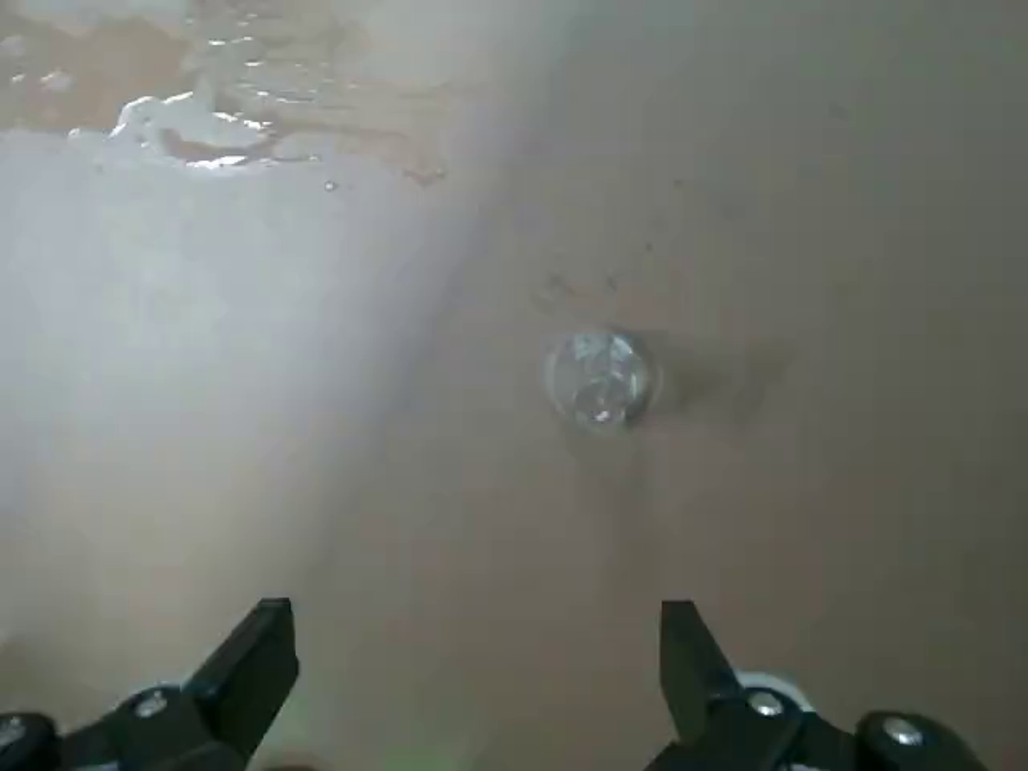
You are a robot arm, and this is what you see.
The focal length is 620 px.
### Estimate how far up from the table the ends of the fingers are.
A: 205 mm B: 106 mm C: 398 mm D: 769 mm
C: 398 mm

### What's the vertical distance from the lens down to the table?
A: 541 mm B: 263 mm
A: 541 mm

